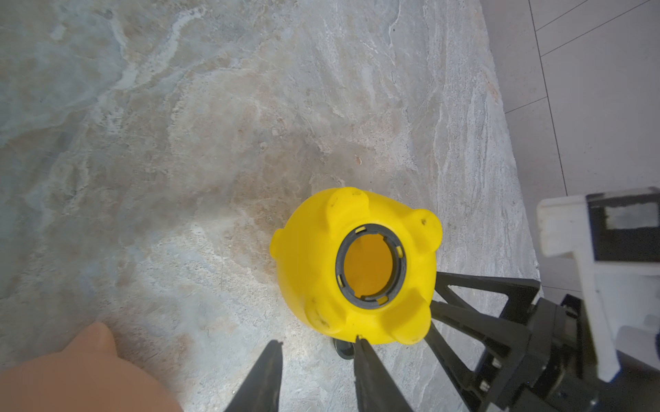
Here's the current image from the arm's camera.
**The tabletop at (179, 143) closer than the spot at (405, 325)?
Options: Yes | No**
No

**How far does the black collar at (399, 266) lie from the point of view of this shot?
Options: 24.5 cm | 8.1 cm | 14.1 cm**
14.1 cm

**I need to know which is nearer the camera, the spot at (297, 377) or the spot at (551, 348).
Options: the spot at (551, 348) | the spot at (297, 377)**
the spot at (551, 348)

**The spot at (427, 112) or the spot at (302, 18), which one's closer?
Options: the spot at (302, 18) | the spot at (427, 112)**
the spot at (302, 18)

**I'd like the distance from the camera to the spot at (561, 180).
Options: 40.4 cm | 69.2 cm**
40.4 cm

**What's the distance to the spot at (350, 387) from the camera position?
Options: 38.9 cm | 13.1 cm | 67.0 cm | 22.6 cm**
22.6 cm

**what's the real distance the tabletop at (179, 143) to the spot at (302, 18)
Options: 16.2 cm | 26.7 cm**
16.2 cm

